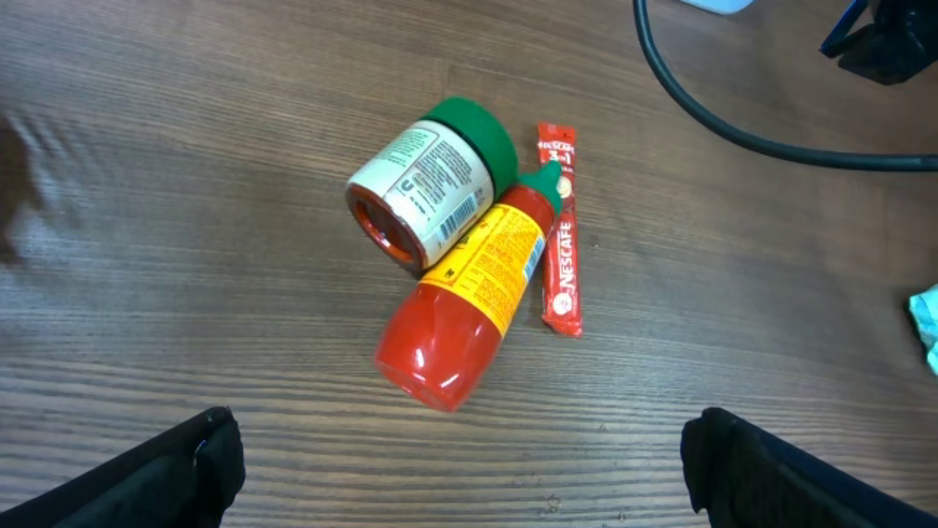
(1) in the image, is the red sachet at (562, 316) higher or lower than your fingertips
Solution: The red sachet at (562, 316) is higher in the image.
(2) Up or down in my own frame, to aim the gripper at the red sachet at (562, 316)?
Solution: In the tool frame, the vertical direction toward the red sachet at (562, 316) is down.
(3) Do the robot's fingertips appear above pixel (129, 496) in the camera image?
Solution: Yes.
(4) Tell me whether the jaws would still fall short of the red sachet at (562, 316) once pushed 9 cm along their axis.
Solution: yes
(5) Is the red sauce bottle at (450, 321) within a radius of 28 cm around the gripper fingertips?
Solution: yes
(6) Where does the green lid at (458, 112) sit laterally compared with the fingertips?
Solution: Roughly 0.6 cm left for the green lid at (458, 112).
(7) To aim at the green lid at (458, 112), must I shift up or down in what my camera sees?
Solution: Camera frame says up.
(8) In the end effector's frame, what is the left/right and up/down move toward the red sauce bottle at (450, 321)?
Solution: In the end effector's frame, pointing the fingers straight at the red sauce bottle at (450, 321) calls for a shift of 0.9 cm left and 6.2 cm down.
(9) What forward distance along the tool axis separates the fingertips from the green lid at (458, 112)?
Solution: It's 20.4 cm.
